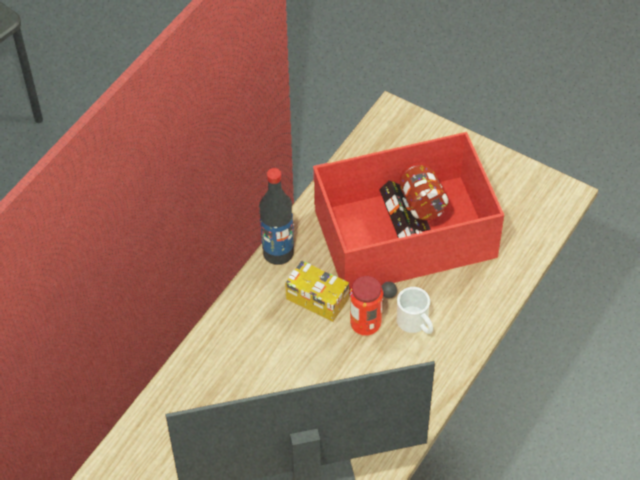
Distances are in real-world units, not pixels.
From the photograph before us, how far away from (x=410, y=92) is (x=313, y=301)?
1.643 metres

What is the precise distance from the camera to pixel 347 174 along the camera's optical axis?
3500 mm

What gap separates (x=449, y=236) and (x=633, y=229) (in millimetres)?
1333

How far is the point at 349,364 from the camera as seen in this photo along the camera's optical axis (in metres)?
3.330

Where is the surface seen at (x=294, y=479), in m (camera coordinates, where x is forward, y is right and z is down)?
(3.021, -0.052, 0.491)

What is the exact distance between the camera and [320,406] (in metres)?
2.853

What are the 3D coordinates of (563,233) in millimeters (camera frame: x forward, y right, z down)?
(3538, 585, -16)

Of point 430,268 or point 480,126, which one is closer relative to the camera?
point 430,268

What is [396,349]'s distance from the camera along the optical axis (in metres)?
3.352

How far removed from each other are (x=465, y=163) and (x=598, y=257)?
1.050 m

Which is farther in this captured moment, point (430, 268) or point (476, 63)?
point (476, 63)

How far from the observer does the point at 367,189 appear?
3570 millimetres

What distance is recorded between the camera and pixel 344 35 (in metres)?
5.012

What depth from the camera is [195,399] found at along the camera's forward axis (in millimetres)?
3281

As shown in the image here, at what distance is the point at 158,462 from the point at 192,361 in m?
0.262

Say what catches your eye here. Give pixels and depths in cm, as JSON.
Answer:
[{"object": "bottle", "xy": [276, 222], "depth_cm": 335.4}, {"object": "box", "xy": [317, 291], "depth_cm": 336.3}]

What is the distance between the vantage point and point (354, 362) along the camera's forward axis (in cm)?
333.3

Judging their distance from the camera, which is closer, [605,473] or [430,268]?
[430,268]
